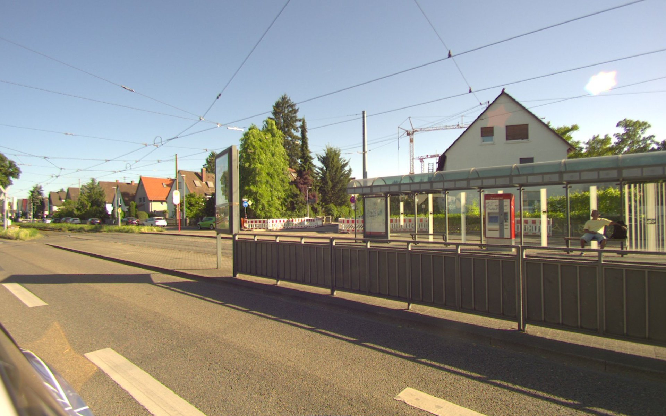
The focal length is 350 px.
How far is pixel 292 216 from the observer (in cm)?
4105

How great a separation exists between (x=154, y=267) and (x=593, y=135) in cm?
5516

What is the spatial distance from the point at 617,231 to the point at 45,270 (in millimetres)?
16881

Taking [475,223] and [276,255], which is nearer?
[276,255]

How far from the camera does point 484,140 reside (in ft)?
98.9

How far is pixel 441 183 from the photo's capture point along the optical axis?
12914mm

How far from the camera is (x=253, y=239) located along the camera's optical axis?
713 centimetres

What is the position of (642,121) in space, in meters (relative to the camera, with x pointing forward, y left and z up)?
(35.75, -32.51, 8.58)

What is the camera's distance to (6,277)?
8745 millimetres

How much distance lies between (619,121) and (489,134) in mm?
18578

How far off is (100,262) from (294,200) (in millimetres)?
31082

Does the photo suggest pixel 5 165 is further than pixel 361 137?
Yes

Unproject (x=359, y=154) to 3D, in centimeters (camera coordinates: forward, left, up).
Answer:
(3043, -282, 445)

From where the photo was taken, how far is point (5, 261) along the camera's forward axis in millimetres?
12123

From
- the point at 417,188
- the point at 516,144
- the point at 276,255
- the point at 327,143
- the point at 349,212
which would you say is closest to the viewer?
the point at 276,255

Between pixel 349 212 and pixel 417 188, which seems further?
pixel 349 212

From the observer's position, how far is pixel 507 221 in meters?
12.1

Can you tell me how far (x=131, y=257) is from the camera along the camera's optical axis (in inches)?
467

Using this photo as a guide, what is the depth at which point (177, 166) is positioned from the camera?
51.8 meters

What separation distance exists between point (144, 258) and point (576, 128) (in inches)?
2066

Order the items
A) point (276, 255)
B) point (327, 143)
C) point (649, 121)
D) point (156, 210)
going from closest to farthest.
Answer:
point (276, 255) → point (649, 121) → point (327, 143) → point (156, 210)

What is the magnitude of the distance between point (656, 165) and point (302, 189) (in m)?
36.4

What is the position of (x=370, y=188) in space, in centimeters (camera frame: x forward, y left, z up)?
(1504, -185, 80)
